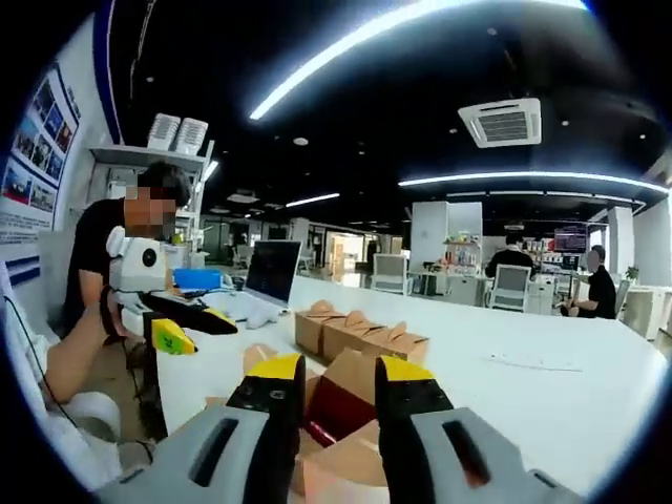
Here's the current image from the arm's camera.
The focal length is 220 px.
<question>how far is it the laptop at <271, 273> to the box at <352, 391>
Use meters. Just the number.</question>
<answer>0.707</answer>
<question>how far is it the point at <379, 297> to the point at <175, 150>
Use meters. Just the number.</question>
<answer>2.279</answer>
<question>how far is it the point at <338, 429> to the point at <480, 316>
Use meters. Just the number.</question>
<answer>0.810</answer>
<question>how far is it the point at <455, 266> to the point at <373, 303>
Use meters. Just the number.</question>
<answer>2.958</answer>
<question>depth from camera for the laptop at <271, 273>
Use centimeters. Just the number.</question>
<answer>85.0</answer>
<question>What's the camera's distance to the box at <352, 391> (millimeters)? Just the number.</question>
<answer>208</answer>
